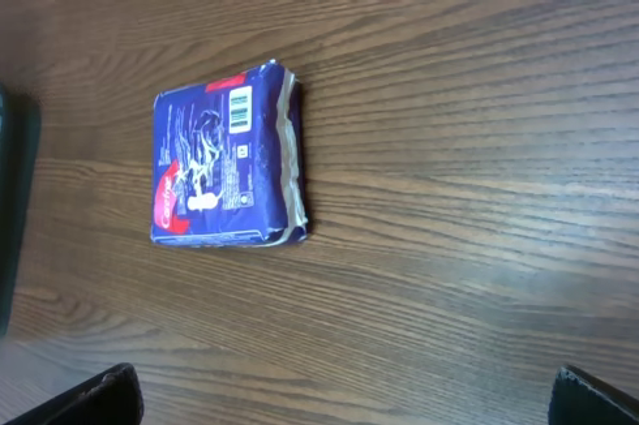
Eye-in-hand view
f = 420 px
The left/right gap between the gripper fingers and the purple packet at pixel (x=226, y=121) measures 86 millimeters left.
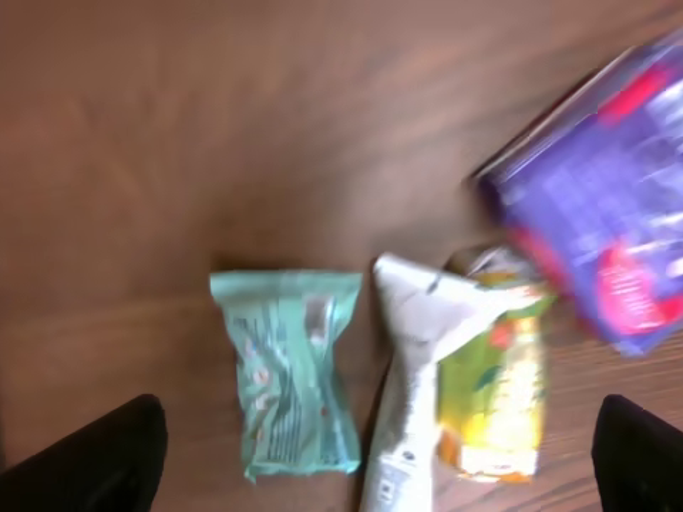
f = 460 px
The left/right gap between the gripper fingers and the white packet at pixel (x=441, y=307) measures 38 millimeters right.
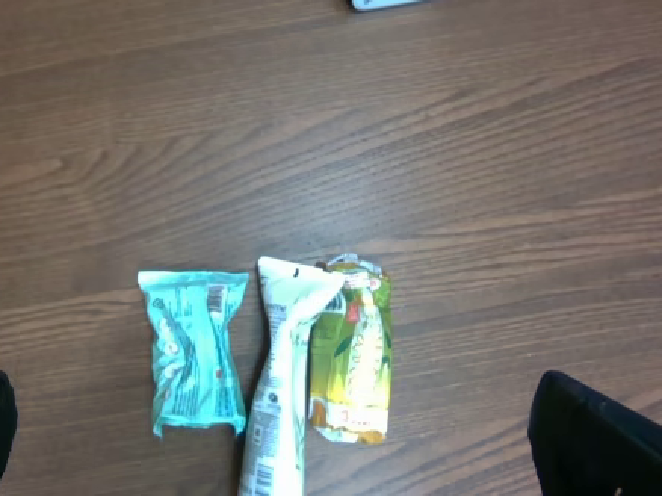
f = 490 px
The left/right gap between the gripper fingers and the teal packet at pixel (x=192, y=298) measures 55 millimeters left.
